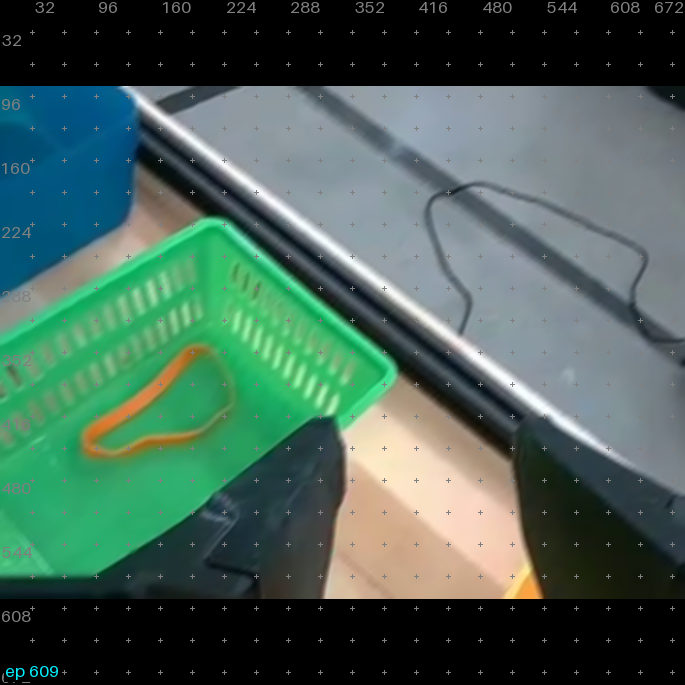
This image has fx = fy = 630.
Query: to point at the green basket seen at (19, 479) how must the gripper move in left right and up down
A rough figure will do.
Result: Left by 15 centimeters, down by 8 centimeters
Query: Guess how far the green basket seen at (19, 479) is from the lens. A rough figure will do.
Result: 25 centimeters
